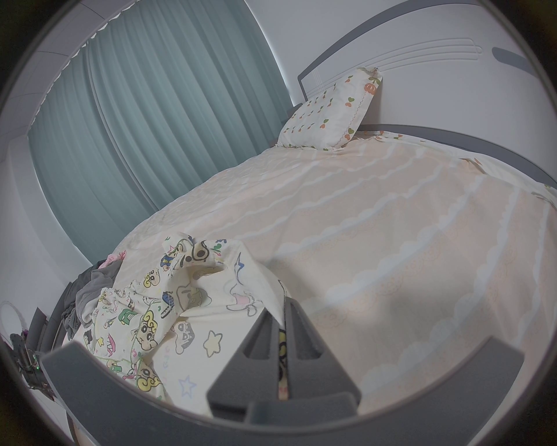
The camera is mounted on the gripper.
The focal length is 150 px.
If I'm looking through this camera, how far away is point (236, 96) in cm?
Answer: approximately 105.8 cm
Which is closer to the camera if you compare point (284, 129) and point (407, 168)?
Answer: point (407, 168)
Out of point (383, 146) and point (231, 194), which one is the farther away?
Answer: point (231, 194)
